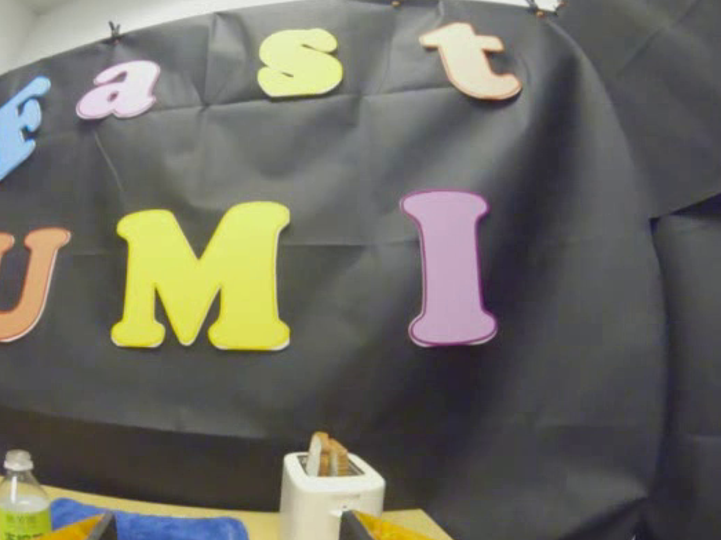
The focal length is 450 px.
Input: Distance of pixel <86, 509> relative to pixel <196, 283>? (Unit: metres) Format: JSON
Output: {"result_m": 0.512}
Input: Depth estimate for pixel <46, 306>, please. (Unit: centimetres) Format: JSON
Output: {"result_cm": 73.7}
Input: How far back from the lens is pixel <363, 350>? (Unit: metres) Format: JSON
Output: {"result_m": 0.740}
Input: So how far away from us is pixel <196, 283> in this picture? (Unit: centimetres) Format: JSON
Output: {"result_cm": 77.4}
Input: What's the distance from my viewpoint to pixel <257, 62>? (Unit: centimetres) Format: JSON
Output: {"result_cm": 97.4}
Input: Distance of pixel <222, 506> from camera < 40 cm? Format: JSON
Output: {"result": false}
